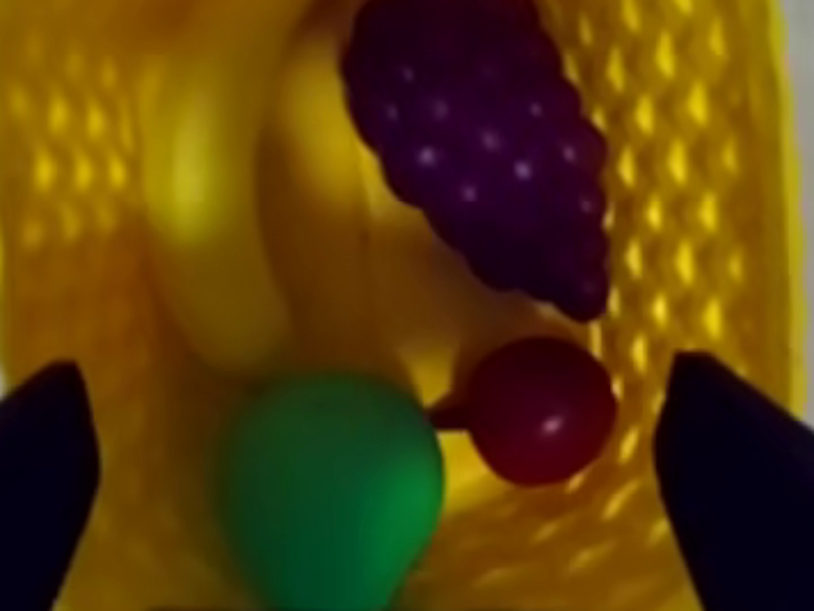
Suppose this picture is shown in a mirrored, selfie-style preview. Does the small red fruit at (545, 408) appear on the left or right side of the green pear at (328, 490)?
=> Left.
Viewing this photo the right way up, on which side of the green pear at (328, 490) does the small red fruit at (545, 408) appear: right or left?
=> Right.
